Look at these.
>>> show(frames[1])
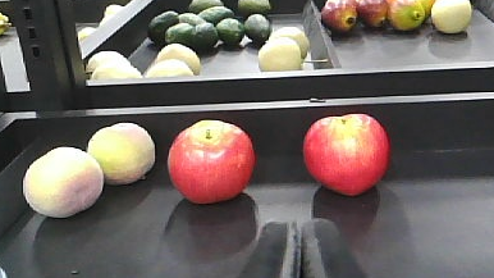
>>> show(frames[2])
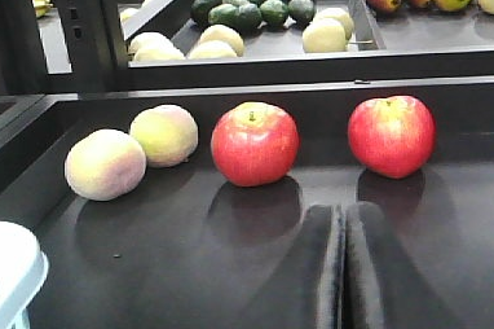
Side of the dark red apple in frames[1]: right.
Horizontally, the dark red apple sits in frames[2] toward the right.
